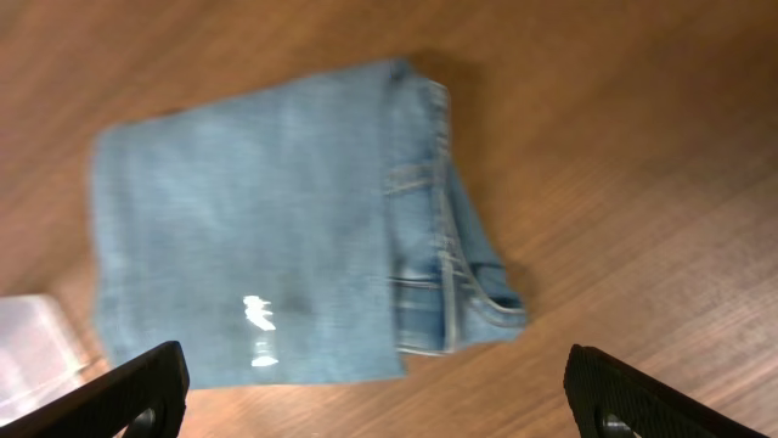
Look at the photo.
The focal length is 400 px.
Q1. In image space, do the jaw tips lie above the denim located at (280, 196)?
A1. no

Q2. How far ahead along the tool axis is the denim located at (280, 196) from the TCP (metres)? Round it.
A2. 0.14m

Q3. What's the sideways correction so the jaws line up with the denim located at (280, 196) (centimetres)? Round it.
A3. left by 6cm

